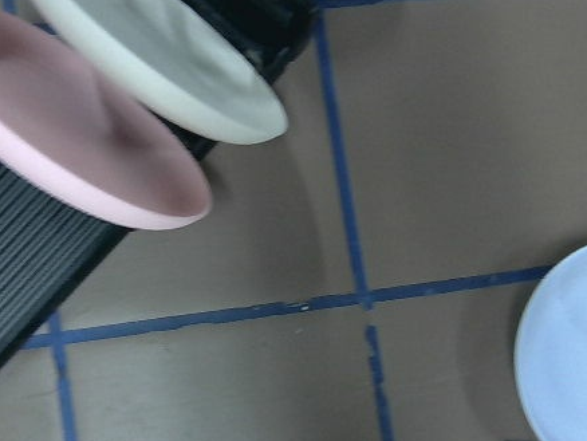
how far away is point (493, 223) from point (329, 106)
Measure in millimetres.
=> ~163 mm
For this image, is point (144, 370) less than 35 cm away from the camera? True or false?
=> False
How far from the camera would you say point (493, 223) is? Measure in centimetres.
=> ~51.4 cm
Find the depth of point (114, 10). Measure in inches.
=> ~16.7 in
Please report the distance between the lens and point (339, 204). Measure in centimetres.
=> ~49.8 cm
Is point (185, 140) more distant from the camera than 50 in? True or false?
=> False
